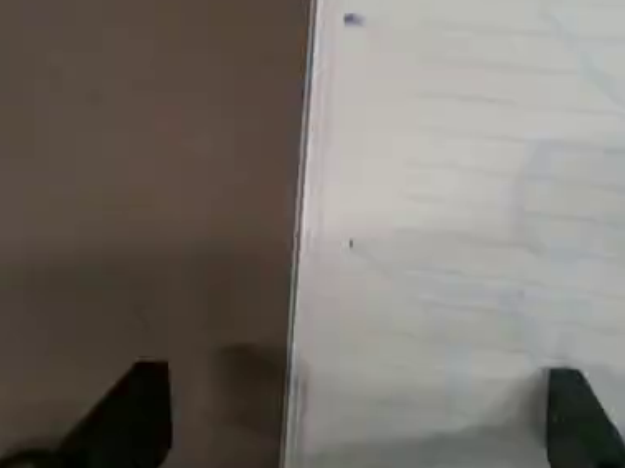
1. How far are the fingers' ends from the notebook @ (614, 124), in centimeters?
8.4 cm
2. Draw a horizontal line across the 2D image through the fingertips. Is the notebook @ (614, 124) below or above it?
above
